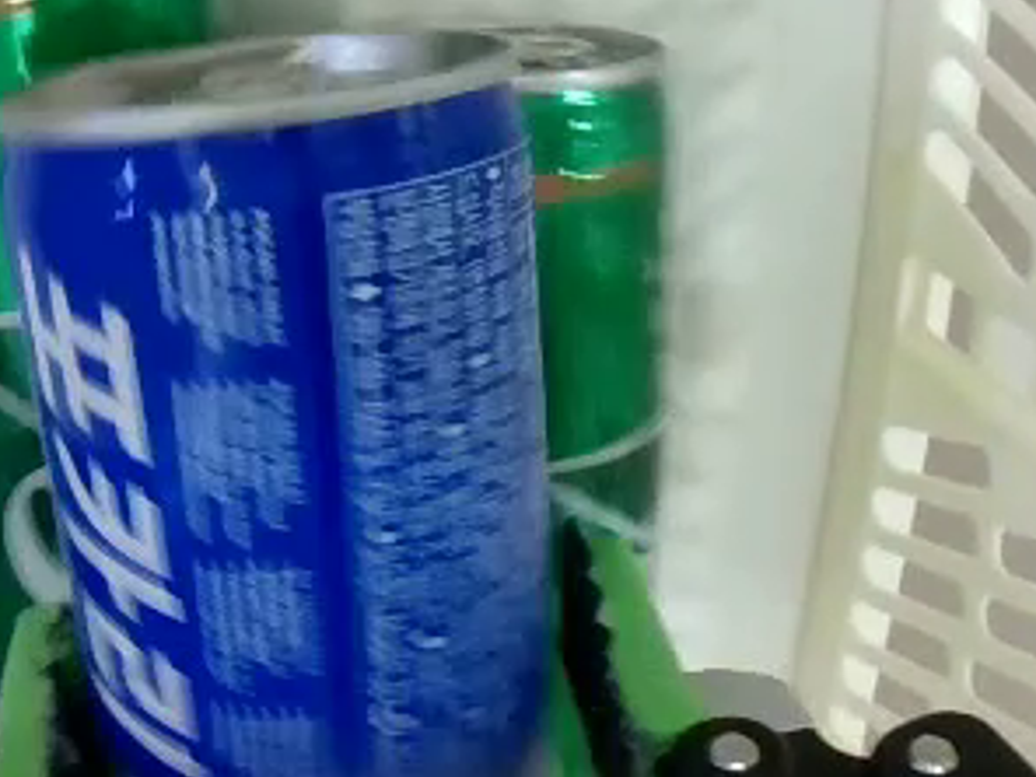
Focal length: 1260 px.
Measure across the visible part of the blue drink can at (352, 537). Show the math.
Real span ≈ 4.6 cm
Edges: (72, 583), (548, 505)
Apparent span = √((548 - 72)² + (583 - 505)²) = 482 px
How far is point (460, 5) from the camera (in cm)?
18.6
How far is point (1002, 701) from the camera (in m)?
0.169
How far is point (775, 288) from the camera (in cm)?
20.8
